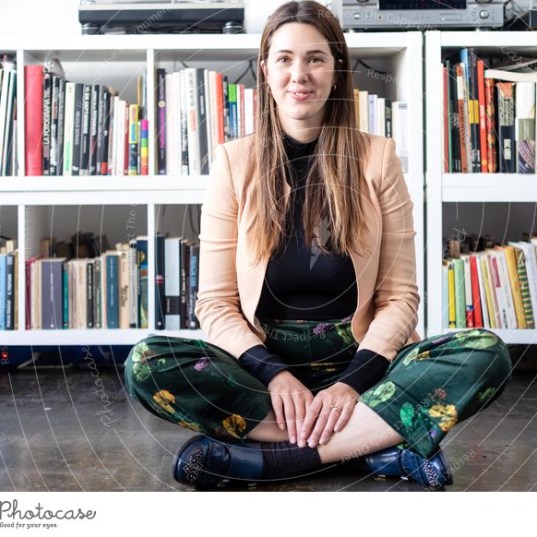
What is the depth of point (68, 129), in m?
2.170
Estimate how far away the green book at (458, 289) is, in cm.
220.3
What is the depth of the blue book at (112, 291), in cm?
222.3
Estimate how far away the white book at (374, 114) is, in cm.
220.5
